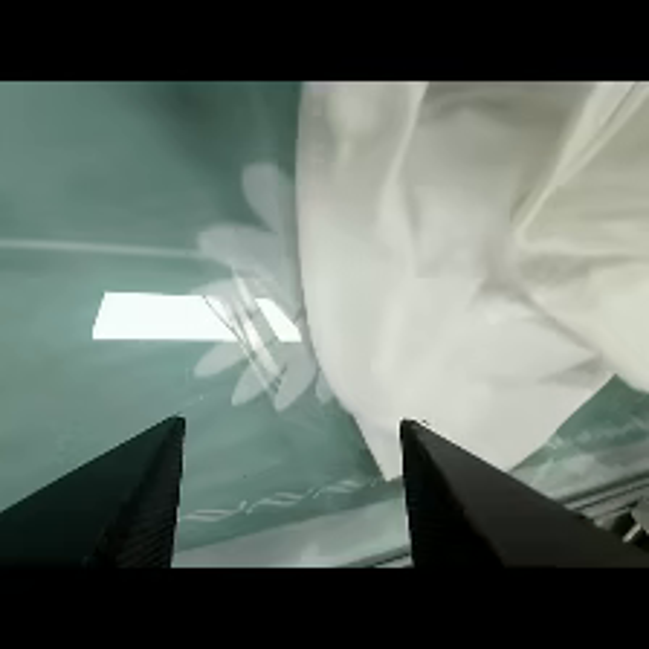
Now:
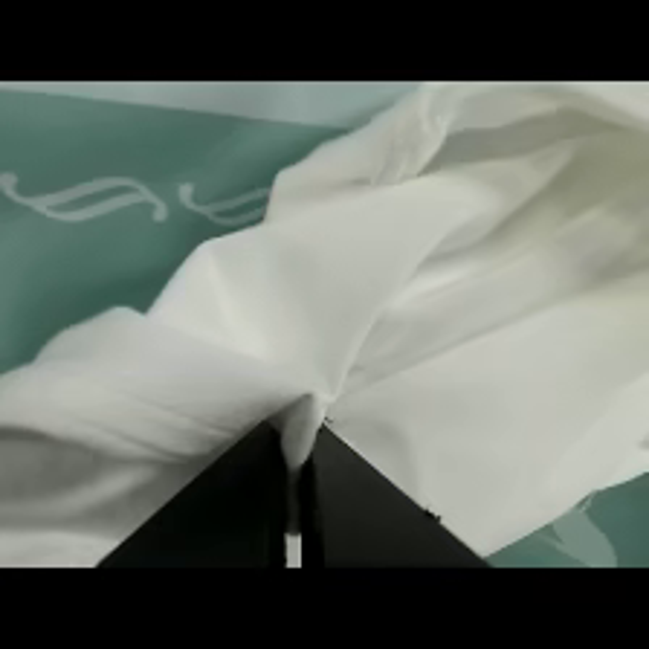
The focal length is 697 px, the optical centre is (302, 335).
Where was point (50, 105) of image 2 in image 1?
out of view
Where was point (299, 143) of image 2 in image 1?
out of view
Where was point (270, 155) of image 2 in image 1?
out of view
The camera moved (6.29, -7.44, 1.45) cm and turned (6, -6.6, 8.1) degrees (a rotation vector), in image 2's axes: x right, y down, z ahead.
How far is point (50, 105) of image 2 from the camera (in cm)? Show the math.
Match in image 1: out of view, so can't triangulate
Estimated depth ≈ 12.9 cm
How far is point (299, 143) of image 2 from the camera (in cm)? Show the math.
Match in image 1: out of view, so can't triangulate
Estimated depth ≈ 15.6 cm
